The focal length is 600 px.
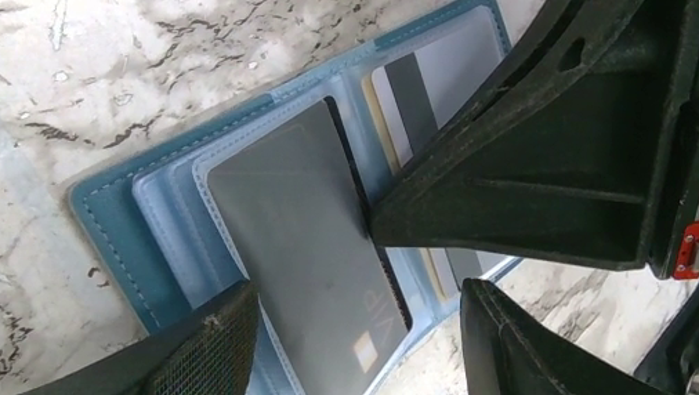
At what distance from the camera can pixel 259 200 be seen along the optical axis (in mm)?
164

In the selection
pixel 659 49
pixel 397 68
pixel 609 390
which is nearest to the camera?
pixel 609 390

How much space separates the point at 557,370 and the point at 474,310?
0.041 meters

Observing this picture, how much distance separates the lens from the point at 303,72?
180mm

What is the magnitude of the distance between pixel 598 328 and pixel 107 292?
238 mm

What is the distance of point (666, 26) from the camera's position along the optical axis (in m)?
0.134

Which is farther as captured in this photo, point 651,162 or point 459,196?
point 459,196

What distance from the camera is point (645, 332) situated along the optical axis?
325mm

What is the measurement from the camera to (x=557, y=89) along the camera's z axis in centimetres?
14.6

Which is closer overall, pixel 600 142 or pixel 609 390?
pixel 609 390

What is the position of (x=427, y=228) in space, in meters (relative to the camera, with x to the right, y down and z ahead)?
(0.024, 0.010, 0.181)

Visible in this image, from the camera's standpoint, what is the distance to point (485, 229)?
0.178 metres

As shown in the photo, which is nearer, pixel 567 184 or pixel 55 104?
pixel 55 104

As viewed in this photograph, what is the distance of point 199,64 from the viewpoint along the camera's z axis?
162 millimetres

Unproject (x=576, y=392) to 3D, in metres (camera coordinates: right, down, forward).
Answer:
(0.030, 0.025, 0.075)

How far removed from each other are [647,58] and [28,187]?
14.8 cm

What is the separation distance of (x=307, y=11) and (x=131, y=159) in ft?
0.220

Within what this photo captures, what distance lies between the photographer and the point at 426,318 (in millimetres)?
212

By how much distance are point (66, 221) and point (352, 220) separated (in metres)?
0.078

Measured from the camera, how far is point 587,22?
0.141 m

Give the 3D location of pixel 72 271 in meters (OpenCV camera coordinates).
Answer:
(-0.066, 0.018, 0.148)

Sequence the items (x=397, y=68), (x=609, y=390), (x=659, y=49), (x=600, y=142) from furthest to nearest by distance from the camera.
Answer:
1. (x=397, y=68)
2. (x=600, y=142)
3. (x=659, y=49)
4. (x=609, y=390)

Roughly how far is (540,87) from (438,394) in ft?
0.430
